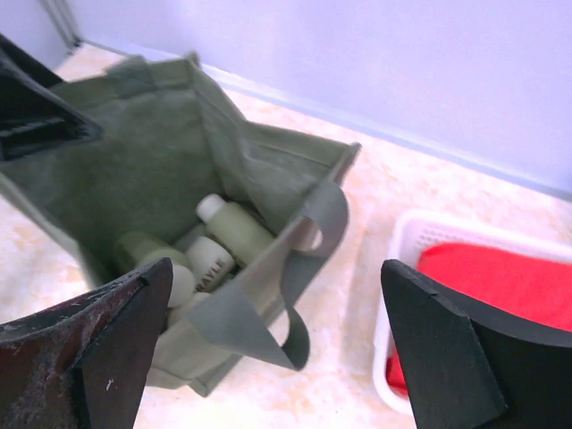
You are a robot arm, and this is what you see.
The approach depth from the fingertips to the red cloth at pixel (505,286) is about 5.7 in.
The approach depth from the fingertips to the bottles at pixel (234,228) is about 9.4 in.
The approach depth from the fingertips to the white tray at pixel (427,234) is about 9.1 in.
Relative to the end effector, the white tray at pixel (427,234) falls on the right.
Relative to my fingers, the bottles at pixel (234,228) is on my left.
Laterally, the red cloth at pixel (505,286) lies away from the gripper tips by 11.6 in to the right.
